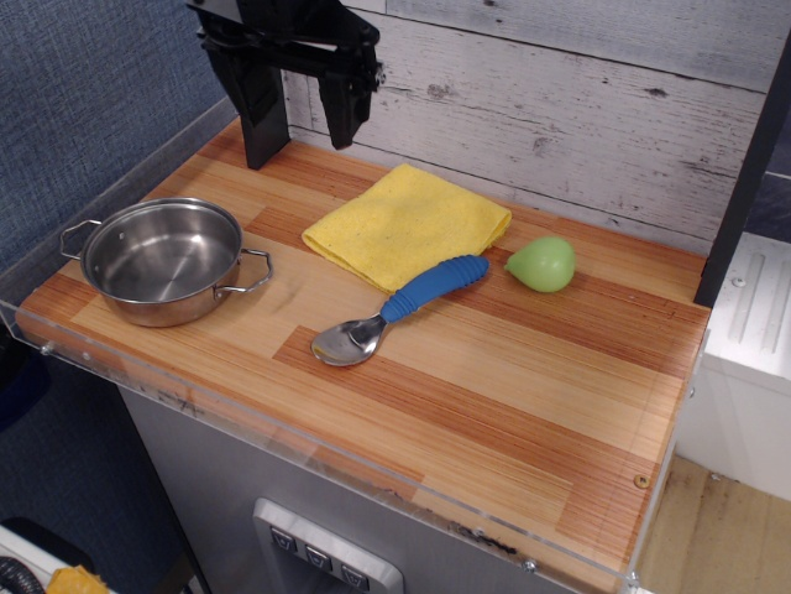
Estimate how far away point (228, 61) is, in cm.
37.0
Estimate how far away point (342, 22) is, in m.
0.343
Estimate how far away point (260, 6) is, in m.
0.335
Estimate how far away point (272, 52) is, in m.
0.365
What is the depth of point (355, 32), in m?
0.337
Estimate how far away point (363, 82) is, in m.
0.353
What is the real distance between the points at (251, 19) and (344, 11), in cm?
4.3
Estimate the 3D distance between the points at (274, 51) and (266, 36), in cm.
2.0
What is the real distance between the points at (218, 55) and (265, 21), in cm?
4.0
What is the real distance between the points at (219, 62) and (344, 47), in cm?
6.8
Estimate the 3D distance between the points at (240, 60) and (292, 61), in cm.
3.1
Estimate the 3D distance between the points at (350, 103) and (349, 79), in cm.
1.2
